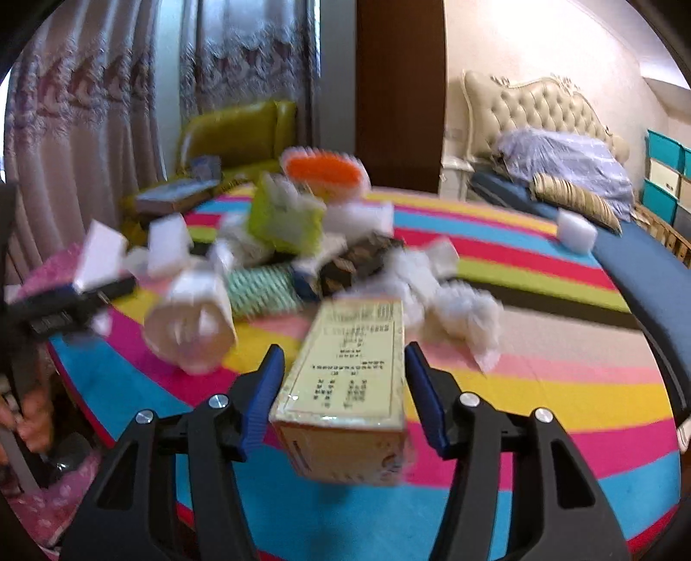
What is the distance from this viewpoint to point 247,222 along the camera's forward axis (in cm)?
25.3

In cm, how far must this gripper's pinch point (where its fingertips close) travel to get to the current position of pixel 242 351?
11.0

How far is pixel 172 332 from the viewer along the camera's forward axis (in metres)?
0.146

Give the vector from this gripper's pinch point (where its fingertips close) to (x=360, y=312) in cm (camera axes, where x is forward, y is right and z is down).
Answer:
(1.8, 0.7, -2.1)

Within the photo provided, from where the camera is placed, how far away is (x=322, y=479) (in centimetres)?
9.4

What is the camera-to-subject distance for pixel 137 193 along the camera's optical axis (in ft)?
3.563

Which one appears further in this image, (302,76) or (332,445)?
(302,76)

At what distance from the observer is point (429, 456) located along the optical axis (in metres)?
0.128

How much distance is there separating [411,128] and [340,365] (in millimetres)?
752

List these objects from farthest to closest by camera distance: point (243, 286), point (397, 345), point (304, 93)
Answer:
point (304, 93) → point (243, 286) → point (397, 345)

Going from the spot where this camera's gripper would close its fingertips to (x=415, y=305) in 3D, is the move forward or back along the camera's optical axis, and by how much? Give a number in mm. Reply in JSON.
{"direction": "forward", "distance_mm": 69}

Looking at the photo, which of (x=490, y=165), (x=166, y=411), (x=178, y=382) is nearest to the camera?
(x=166, y=411)

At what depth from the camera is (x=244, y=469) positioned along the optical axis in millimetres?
121

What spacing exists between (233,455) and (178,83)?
2.224 metres

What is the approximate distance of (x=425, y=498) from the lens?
0.107 m

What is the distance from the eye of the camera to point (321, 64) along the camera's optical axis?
44.34 inches

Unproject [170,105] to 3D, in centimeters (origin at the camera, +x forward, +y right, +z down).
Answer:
(123.1, -120.8, -124.2)

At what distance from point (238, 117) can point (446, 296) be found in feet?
5.354

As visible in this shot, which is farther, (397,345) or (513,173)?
(513,173)

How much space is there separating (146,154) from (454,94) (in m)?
2.059

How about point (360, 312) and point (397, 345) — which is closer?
point (397, 345)

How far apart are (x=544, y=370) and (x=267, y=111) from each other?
169.2cm

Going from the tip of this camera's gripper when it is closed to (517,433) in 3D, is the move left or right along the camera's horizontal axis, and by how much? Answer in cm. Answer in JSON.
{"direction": "right", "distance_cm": 5.3}

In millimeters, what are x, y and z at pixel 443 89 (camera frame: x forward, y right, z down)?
(573, 280, -554)

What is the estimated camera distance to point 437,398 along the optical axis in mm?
80

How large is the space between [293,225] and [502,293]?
22.2 centimetres

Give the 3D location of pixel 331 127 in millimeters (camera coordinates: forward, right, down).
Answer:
(1356, -76, -909)
